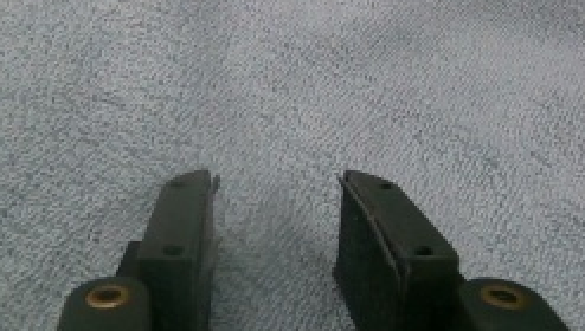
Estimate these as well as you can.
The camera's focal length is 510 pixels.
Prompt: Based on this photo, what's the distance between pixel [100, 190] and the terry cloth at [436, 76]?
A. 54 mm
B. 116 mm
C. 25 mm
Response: B

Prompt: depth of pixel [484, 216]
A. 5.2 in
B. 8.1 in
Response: A

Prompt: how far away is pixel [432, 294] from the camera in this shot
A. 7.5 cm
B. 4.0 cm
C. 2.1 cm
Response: A

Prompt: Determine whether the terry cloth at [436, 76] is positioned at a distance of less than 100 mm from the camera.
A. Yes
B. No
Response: B

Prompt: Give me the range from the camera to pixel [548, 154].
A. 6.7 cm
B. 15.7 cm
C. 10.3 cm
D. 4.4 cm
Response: B

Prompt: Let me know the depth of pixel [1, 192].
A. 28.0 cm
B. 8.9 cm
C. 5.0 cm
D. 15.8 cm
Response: B

